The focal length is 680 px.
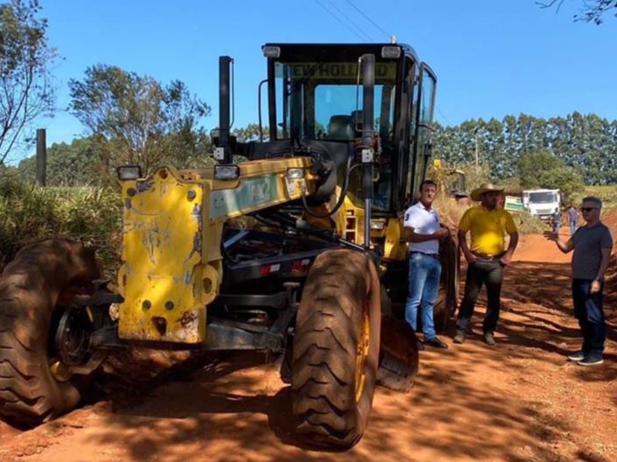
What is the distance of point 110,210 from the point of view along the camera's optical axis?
27.6 feet

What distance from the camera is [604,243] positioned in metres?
6.85

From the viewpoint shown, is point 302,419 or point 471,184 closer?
point 302,419

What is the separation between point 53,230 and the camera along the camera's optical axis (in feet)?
25.0

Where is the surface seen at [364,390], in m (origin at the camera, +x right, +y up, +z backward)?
(0.39, -1.10, -4.70)

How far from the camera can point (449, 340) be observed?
7.82 meters

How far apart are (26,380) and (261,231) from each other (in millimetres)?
2380

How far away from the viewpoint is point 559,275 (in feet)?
49.3

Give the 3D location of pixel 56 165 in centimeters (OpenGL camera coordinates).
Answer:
(-645, 167, -1728)

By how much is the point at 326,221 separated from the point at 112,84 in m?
12.6

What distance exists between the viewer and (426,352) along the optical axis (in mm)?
7083

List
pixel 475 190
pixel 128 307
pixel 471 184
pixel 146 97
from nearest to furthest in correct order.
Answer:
pixel 128 307, pixel 475 190, pixel 146 97, pixel 471 184

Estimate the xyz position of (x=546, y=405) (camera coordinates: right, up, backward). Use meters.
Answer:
(1.96, -1.43, -5.59)

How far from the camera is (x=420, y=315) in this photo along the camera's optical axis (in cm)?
793

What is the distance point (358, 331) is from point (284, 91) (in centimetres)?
370

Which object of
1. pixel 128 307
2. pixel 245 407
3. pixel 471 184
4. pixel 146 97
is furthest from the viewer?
pixel 471 184

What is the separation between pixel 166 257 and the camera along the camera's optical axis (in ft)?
13.2

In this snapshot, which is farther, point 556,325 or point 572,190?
point 572,190

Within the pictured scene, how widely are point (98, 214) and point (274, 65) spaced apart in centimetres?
288

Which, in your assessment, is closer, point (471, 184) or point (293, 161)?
point (293, 161)

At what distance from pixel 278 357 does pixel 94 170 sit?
8573mm

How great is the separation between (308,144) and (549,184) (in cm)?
5894

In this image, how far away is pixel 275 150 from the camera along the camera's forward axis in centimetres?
634
